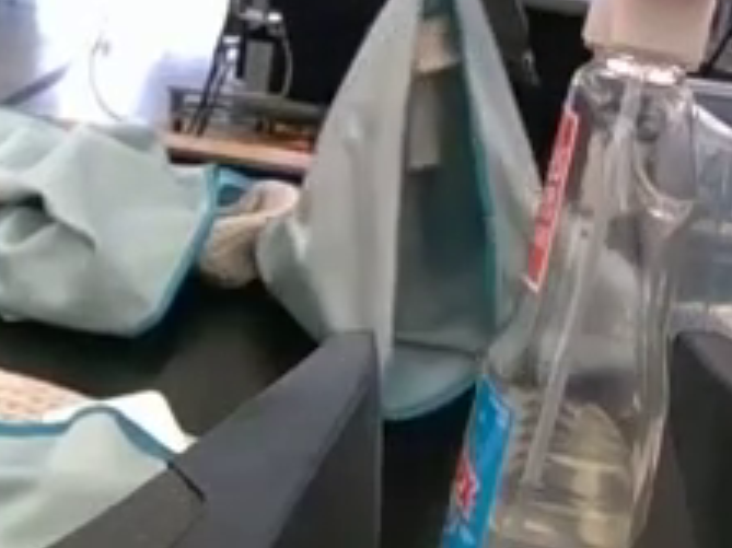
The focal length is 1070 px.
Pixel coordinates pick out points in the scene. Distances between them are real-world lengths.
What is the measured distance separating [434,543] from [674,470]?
0.481 ft

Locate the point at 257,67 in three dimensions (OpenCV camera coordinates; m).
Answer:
(-0.127, -0.246, 1.257)

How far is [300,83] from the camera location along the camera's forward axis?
125.8 centimetres

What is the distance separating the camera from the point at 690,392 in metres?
0.099

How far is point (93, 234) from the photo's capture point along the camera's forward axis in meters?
0.546

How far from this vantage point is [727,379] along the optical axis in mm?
90

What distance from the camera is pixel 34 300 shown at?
21.31 inches

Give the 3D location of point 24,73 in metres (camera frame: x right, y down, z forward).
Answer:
(-1.367, -0.810, 4.322)

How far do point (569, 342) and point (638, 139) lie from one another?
0.055 metres

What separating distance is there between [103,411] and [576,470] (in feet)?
0.644

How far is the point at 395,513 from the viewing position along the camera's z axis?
45.0 cm

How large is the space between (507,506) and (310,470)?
22.1cm

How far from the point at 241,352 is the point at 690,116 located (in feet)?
1.133

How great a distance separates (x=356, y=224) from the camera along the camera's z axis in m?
0.437

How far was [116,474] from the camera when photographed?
37.8 centimetres

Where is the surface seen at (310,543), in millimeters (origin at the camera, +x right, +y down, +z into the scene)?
(-4, 18, 74)

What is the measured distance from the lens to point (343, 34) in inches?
46.18

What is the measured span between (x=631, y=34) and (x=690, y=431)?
0.583 feet
